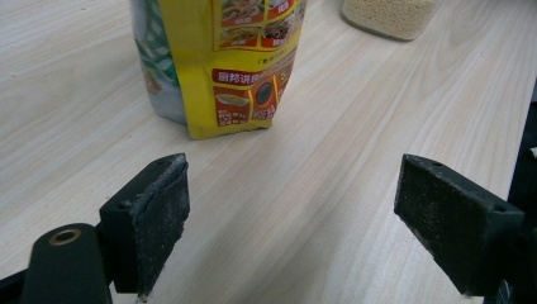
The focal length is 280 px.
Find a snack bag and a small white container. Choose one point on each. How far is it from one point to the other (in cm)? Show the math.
Snack bag: pixel (222, 41), depth ≈ 10.6 cm
Small white container: pixel (395, 19), depth ≈ 21.4 cm
Difference in the image plane ≈ 13.2 cm
Depth difference = 21.4 − 10.6 = 10.8 cm
Distance = √(difference in the image plane² + depth difference²) = √(13.2² + 10.8²) = 17.1 cm
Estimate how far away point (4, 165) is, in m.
0.132
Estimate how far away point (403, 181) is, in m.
0.091
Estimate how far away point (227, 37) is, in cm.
10.4
